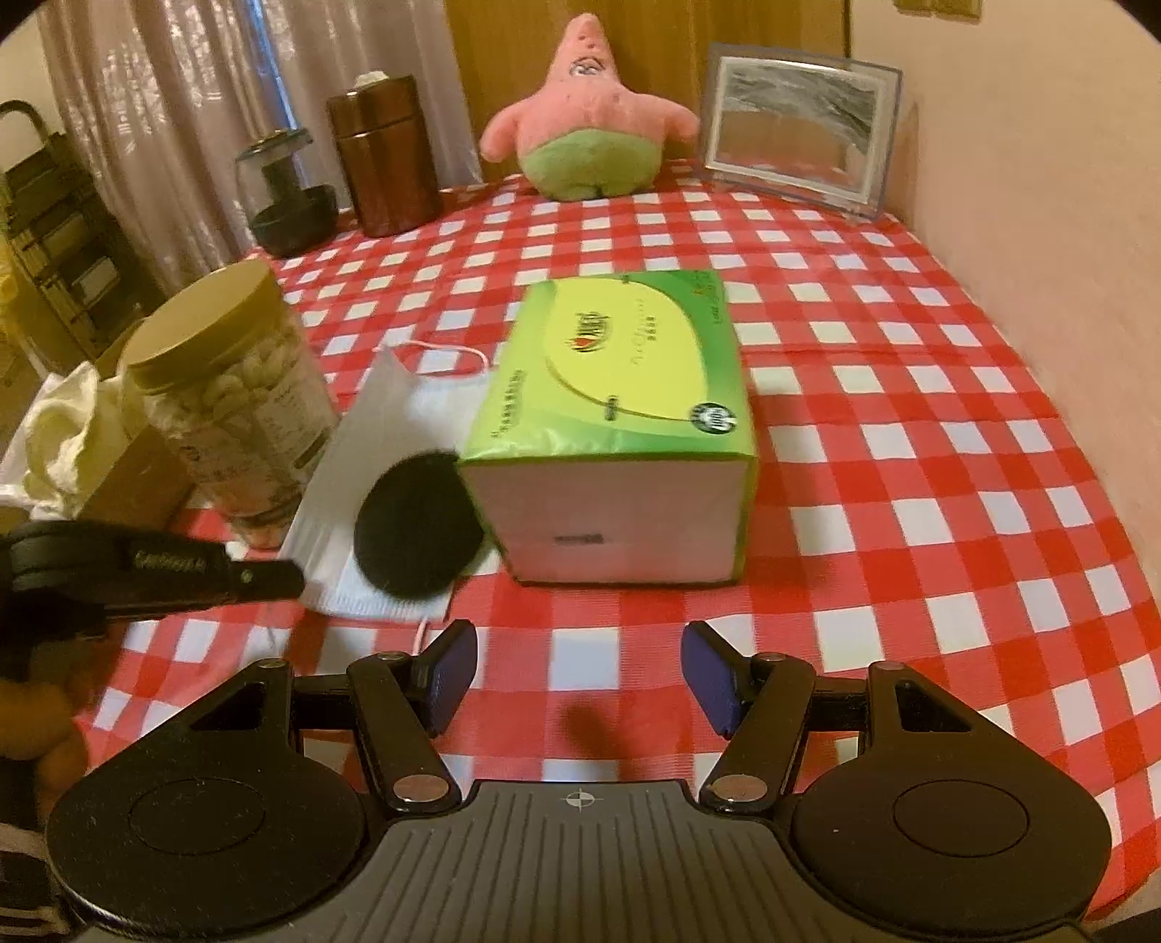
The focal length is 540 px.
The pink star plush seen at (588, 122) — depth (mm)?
456
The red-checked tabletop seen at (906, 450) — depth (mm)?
255
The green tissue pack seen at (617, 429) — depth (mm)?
170
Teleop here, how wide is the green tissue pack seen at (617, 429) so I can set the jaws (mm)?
95
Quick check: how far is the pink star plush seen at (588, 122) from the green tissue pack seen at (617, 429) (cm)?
46.0
